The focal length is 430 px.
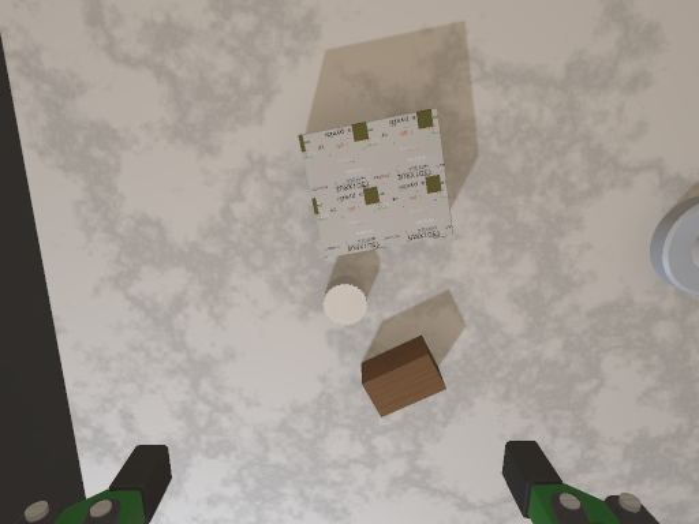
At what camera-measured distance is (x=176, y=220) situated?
397mm

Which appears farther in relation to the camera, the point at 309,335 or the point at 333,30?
the point at 309,335

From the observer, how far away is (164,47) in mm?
357

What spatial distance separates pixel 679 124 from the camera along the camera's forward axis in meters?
0.369

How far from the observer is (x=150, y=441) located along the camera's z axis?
0.465 m

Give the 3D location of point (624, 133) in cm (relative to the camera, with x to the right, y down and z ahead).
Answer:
(23.9, -11.2, 37.1)

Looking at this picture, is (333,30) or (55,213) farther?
(55,213)

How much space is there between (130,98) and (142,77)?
0.022m

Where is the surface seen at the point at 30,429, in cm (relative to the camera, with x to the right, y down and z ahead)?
(-102.4, 53.7, 137.1)

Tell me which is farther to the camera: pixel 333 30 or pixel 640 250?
pixel 640 250

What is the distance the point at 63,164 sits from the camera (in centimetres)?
38.4

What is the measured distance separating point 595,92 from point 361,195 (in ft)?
0.724

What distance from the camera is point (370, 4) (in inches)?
13.63

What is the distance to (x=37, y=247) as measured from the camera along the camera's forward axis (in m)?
1.203

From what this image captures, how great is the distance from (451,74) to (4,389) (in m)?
1.614

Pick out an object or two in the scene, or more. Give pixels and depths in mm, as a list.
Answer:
- cap [346, 300]: 390 mm
- box [378, 183]: 341 mm
- block [402, 377]: 395 mm

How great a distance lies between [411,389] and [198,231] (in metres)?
0.248

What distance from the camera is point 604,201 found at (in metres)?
0.388
